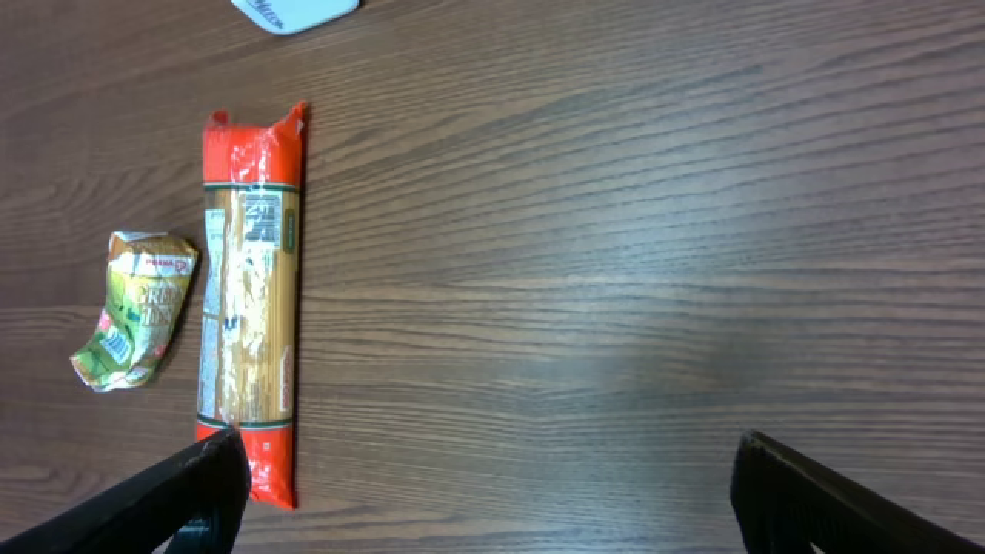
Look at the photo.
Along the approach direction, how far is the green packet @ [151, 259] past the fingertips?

29.4 cm or so.

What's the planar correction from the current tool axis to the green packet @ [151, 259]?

It's 27.3 cm left and 8.3 cm down.

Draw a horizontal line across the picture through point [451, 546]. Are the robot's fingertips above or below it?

The robot's fingertips appear above point [451, 546] in the picture.

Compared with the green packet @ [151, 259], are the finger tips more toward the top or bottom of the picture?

The finger tips are nearer the bottom of the picture than the green packet @ [151, 259].

